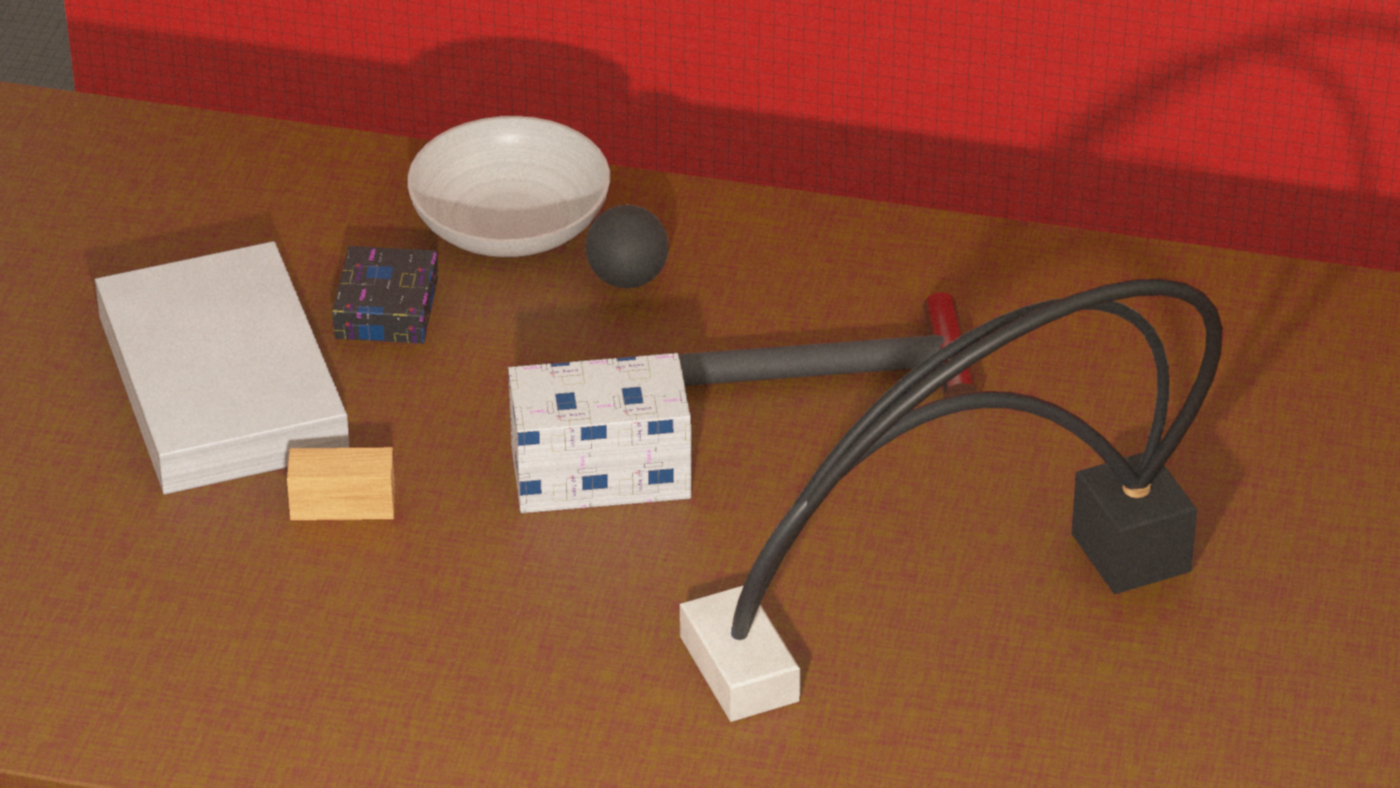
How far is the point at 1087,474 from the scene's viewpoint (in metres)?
3.266

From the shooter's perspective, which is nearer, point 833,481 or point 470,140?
point 833,481

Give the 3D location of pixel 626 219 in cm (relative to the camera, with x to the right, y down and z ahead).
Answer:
(-5.8, -13.8, 349.5)

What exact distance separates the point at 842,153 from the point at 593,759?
0.906 metres

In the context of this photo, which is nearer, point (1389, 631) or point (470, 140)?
point (1389, 631)

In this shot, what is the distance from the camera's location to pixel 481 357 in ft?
11.386

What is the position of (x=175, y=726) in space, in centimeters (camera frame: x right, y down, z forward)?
(-37.6, 23.9, 316.5)

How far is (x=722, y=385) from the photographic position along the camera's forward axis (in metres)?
3.444

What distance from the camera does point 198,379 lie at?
3389 millimetres

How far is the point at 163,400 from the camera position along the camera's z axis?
132.70 inches

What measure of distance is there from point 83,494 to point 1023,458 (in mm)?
717

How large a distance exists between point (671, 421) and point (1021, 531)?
0.277 meters

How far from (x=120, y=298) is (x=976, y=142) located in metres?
0.808

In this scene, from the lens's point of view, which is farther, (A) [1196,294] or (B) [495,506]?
(B) [495,506]

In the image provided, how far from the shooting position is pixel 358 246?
352.8 centimetres

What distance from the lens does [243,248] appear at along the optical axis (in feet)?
11.511

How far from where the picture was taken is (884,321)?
3502 mm
